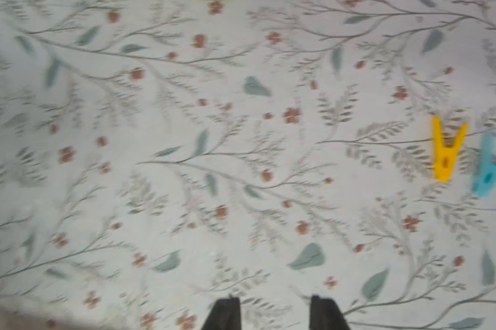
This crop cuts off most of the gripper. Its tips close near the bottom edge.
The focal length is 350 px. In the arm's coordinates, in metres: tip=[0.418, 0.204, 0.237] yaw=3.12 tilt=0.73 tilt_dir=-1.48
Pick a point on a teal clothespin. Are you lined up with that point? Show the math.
Teal clothespin: pixel (489, 171)
Where the gripper would land if it went straight down: (300, 251)
Offset right in the picture: about 0.167 m
Offset up in the picture: about 0.066 m
Picture right, in the arm's axes = (cos(yaw), sin(yaw)) = (cos(3.12), sin(3.12)) = (-1.000, 0.022)
Picture up, in the arm's axes = (-sin(yaw), cos(yaw)) = (-0.022, -1.000)
Move = offset right * picture right + offset up * picture up = 0.167 * (-1.000, 0.022) + 0.066 * (-0.022, -1.000) = (-0.168, -0.062) m
New position = tip + move = (0.418, 0.204) + (-0.168, -0.062) = (0.250, 0.142) m
Length of the move = sqrt((-0.168)^2 + (-0.062)^2) = 0.179 m
Lined up (within 0.02 m)? 0.179 >= 0.02, so no
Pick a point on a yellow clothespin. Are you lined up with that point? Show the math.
Yellow clothespin: pixel (444, 162)
Where the gripper would land if it went straight down: (300, 251)
Offset right in the picture: about 0.130 m
Offset up in the picture: about 0.074 m
Picture right, in the arm's axes = (cos(yaw), sin(yaw)) = (cos(3.12), sin(3.12)) = (-1.000, 0.022)
Picture up, in the arm's axes = (-sin(yaw), cos(yaw)) = (-0.022, -1.000)
Move = offset right * picture right + offset up * picture up = 0.130 * (-1.000, 0.022) + 0.074 * (-0.022, -1.000) = (-0.132, -0.071) m
New position = tip + move = (0.418, 0.204) + (-0.132, -0.071) = (0.286, 0.133) m
Length of the move = sqrt((-0.132)^2 + (-0.071)^2) = 0.150 m
Lined up (within 0.02 m)? 0.150 >= 0.02, so no
